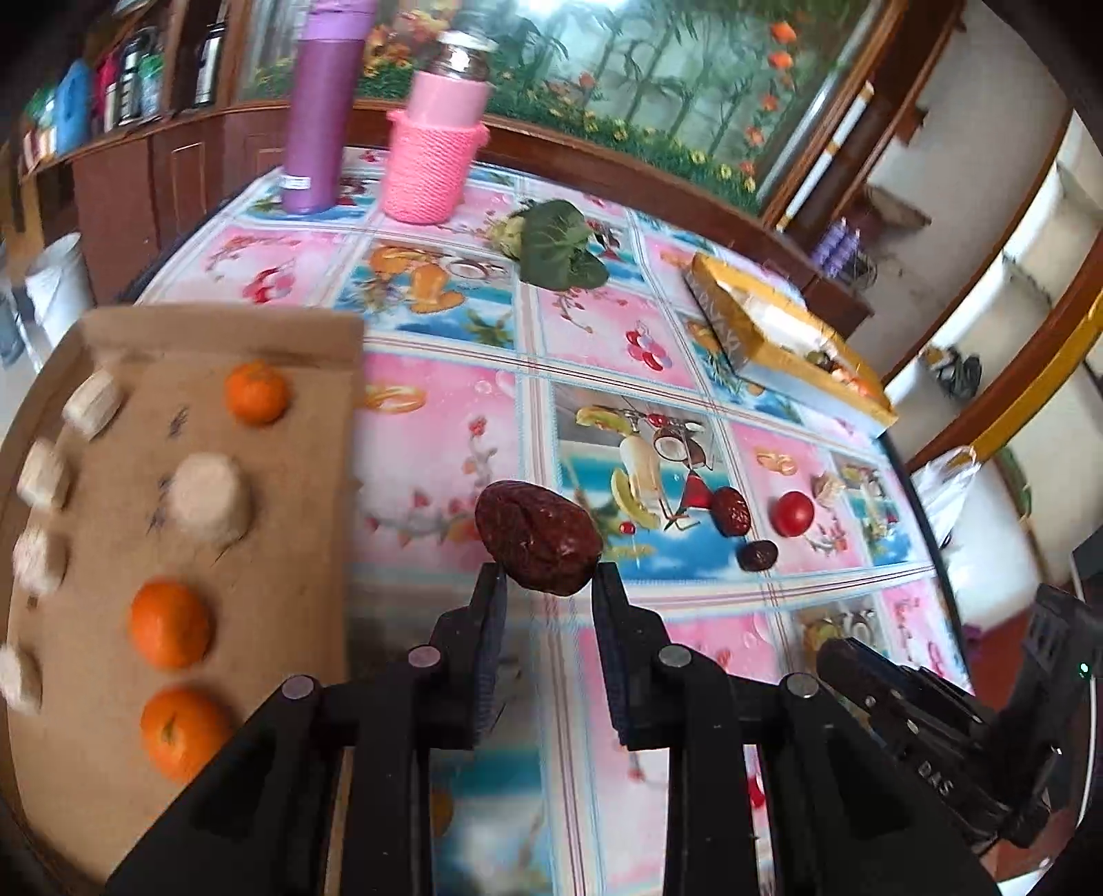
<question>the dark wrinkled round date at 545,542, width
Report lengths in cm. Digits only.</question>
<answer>2.8</answer>
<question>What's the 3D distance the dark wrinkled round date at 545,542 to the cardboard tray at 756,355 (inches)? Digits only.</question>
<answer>12.1</answer>
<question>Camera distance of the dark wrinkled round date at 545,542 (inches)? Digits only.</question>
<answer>4.5</answer>
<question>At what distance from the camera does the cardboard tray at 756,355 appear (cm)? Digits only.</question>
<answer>33.2</answer>
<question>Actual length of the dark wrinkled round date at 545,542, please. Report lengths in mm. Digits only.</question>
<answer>40</answer>
